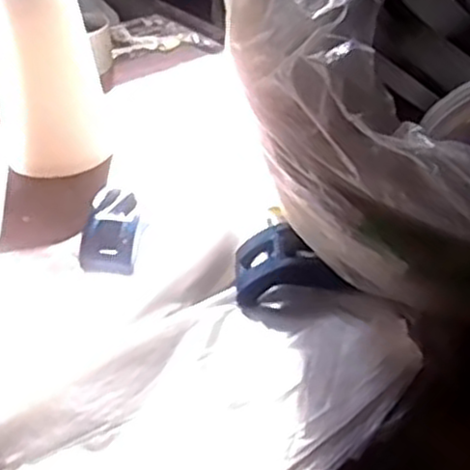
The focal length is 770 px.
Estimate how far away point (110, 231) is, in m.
0.785
